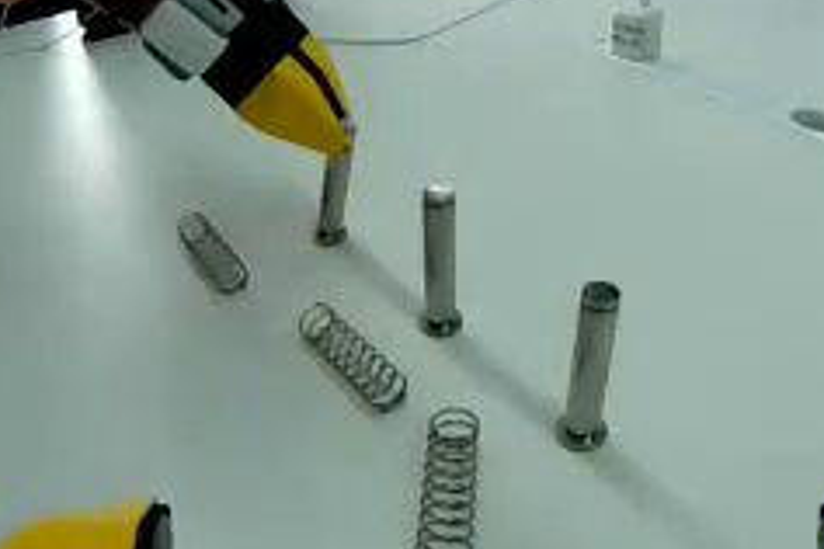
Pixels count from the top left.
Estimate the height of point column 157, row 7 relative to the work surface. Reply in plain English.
Its height is 11.8 cm.

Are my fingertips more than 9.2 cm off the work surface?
No

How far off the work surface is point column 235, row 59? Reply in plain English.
Its height is 9.4 cm.

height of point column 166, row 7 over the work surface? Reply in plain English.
It's 11.8 cm up.

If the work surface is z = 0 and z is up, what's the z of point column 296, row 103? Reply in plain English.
Its height is 7.5 cm.

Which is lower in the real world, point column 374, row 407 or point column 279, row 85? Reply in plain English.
It's point column 374, row 407.

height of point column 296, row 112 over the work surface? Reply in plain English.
It's 7.1 cm up.

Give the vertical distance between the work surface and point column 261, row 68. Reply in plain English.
It's 9.0 cm up.

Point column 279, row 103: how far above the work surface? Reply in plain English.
Its height is 7.6 cm.

